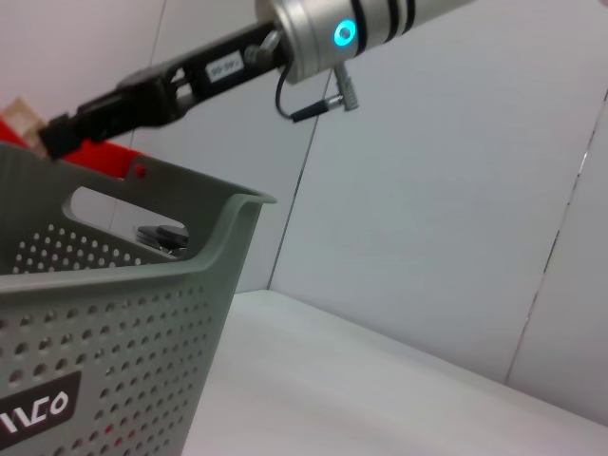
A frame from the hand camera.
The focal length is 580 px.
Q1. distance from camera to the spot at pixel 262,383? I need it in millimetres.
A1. Estimated at 571 millimetres.

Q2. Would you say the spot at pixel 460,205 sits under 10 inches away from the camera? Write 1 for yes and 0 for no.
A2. 0

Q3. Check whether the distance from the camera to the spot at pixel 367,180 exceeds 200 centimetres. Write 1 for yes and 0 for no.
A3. 0

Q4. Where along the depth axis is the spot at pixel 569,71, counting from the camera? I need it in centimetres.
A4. It's 79.4 centimetres away.

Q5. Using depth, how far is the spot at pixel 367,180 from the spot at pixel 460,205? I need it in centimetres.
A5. Looks like 14.4 centimetres.

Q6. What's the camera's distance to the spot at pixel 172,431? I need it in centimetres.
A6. Depth: 32.7 centimetres.

